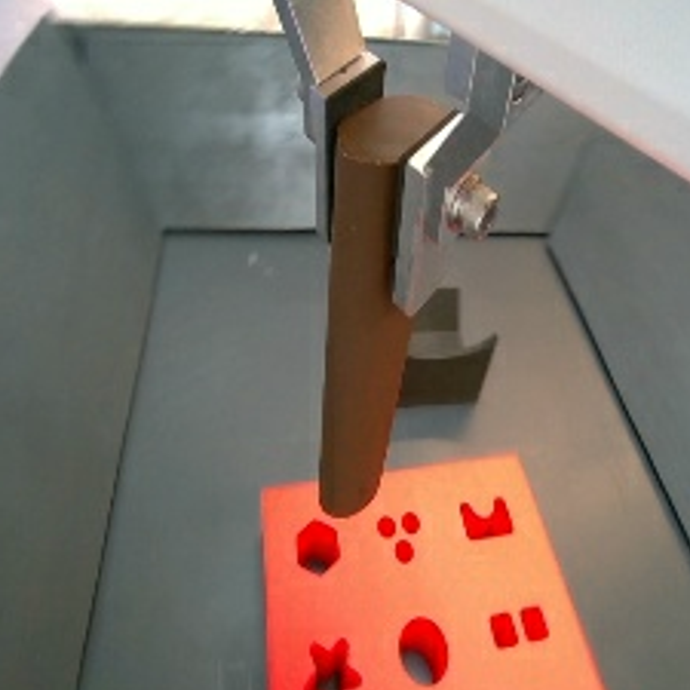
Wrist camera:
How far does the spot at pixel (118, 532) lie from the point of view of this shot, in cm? 41.8 centimetres.
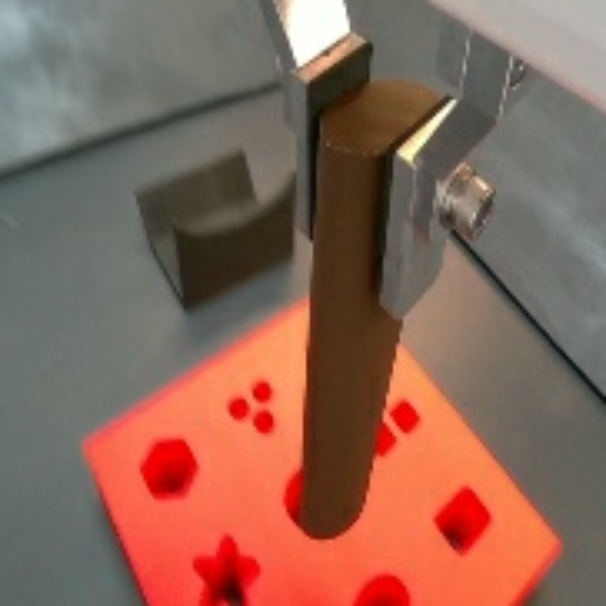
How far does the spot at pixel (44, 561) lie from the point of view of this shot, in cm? 35.6 centimetres.
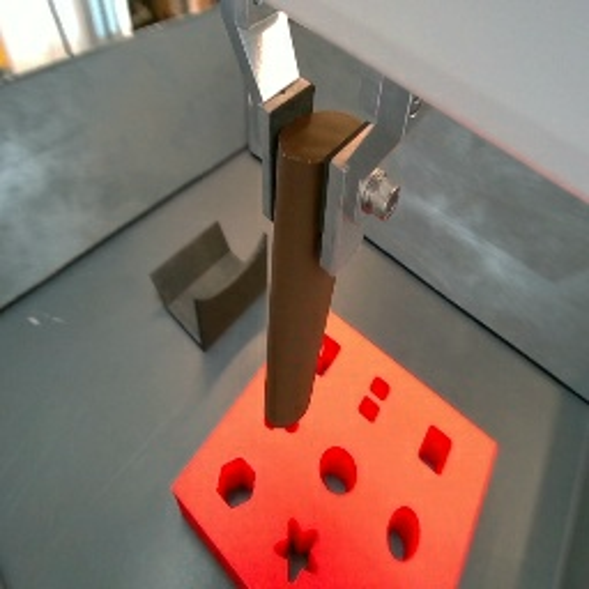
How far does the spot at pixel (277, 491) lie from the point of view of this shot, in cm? 32.8 centimetres.
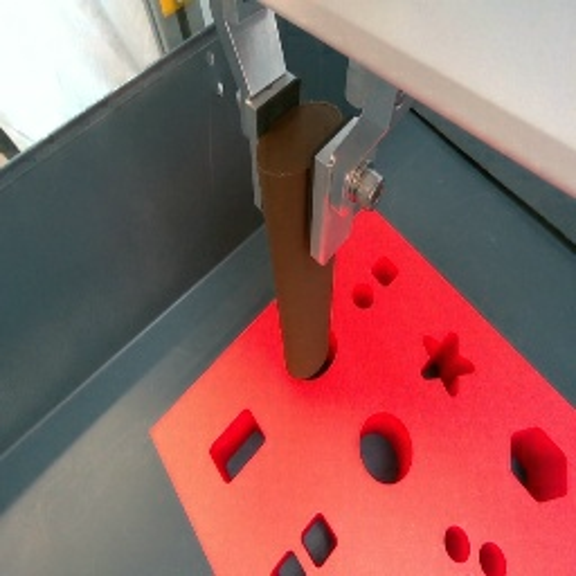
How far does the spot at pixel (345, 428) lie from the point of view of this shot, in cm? 24.1 centimetres.
